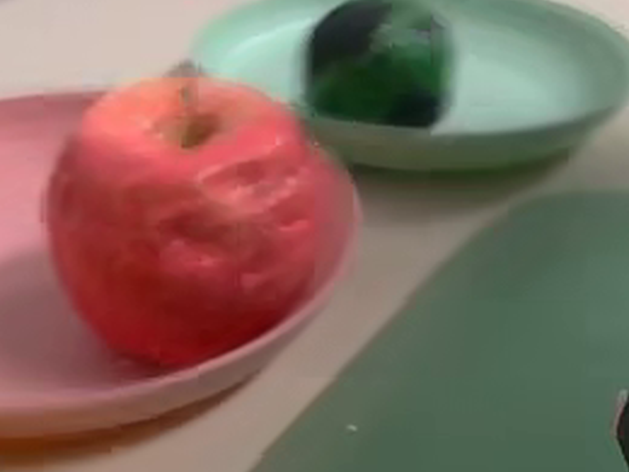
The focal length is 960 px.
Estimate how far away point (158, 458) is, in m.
0.245
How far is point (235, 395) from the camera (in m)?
0.265
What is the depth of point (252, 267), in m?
0.244
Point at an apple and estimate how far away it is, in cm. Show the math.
Location: (192, 219)
Endpoints: (80, 315), (292, 113)
Size in pixels = √((292 - 80)² + (315 - 113)²) = 293 px
Real size ≈ 7.9 cm
Distance from the camera = focal length · real size / size in pixels = 960 · 7.9 / 293 = 25.9 cm
